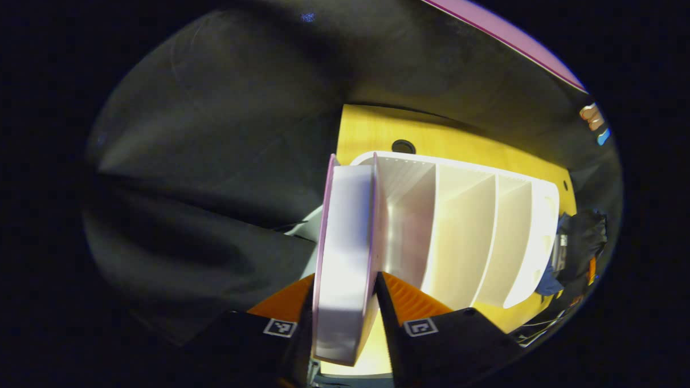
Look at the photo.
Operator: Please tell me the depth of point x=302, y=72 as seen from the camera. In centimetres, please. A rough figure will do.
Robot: 18
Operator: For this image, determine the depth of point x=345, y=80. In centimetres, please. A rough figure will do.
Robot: 21
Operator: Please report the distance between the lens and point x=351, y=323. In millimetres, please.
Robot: 84
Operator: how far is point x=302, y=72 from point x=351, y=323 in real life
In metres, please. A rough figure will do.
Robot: 0.29
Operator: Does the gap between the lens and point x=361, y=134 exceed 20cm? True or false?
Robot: true
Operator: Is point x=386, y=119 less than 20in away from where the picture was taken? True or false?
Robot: true
